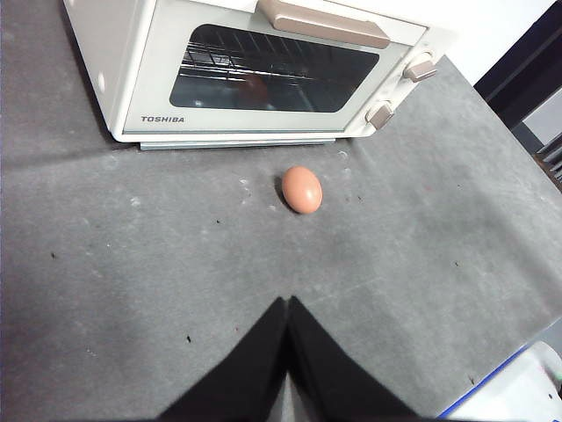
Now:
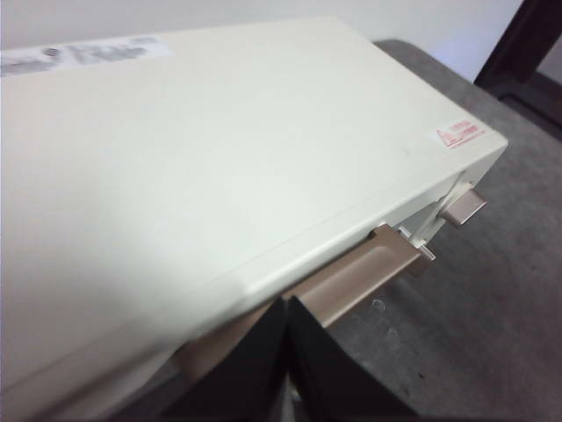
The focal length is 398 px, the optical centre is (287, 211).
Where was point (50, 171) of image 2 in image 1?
out of view
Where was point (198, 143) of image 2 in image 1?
out of view
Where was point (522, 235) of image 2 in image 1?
[458, 165]
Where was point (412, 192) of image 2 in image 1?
[394, 12]
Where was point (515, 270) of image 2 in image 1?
[445, 179]
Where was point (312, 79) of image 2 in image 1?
out of view
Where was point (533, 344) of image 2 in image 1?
[440, 217]
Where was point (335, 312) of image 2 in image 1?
[337, 29]
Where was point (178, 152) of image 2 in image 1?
out of view
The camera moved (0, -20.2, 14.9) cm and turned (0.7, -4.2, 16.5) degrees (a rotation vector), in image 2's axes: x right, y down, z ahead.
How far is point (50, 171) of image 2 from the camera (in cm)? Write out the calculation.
In image 1: out of view, so can't triangulate
Depth ≈ 18.3 cm
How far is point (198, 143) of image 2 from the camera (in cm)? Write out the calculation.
In image 1: out of view, so can't triangulate
Depth ≈ 21.8 cm
